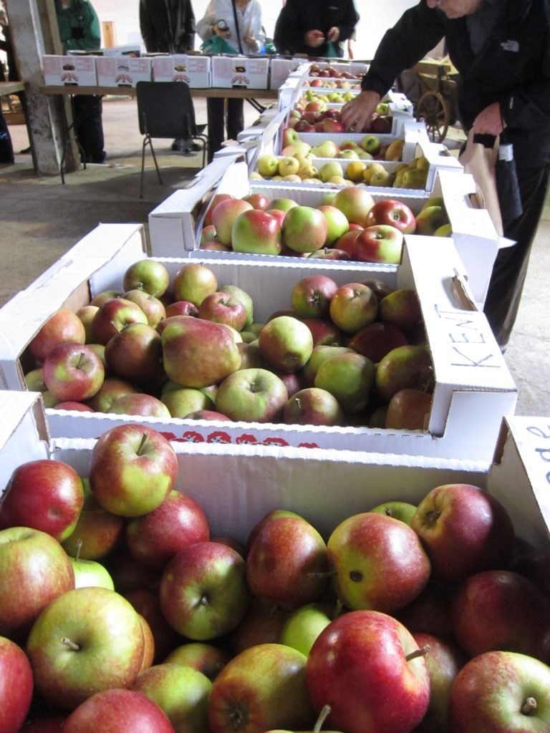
true width of the red apple at (377, 562): 7.2 cm.
the apple at (85, 645) width across: 8.1 cm.
depth to the red apple at (377, 562): 57.4 cm.
